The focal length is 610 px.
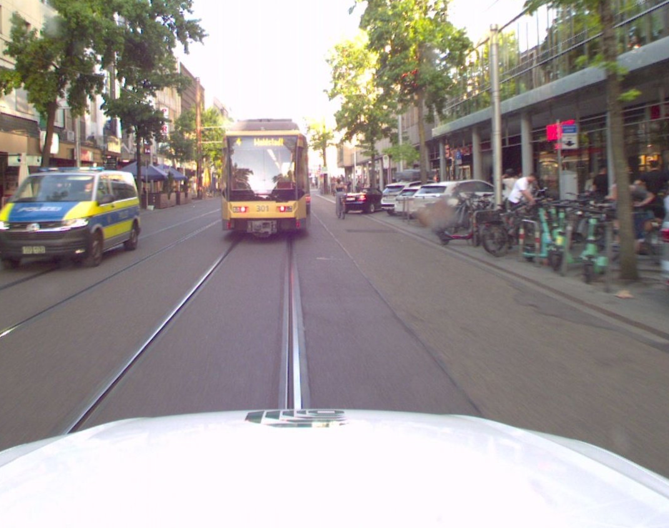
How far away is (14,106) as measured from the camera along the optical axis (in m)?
28.9

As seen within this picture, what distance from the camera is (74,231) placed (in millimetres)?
11173

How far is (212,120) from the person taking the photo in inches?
2702

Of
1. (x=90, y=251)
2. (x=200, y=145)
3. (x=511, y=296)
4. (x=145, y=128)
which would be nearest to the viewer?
(x=511, y=296)

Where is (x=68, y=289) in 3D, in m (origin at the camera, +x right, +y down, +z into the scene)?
(-4.12, 0.37, 9.14)

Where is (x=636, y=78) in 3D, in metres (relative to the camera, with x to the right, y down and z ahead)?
(8.28, -5.12, 16.94)

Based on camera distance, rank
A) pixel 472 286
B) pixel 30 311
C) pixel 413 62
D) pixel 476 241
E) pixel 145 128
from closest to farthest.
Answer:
pixel 30 311
pixel 472 286
pixel 476 241
pixel 413 62
pixel 145 128

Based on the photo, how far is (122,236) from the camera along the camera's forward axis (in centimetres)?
1349

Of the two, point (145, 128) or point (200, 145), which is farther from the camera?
point (200, 145)

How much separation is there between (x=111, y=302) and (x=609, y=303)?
6590mm

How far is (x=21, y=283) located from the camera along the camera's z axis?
9.83 m

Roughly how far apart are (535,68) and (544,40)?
3103mm

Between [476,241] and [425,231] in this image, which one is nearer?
[476,241]

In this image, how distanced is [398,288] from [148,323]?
381 centimetres

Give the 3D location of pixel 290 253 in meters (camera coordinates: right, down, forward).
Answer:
(-1.07, -0.30, 13.93)

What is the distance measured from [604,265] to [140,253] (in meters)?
9.69

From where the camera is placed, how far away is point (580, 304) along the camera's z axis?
331 inches

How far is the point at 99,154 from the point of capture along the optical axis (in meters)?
35.1

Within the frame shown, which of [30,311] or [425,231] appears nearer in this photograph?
[30,311]

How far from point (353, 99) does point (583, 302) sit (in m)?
30.9

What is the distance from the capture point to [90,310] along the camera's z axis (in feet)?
25.1

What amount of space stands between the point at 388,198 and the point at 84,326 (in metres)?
23.0

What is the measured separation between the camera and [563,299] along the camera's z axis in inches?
343
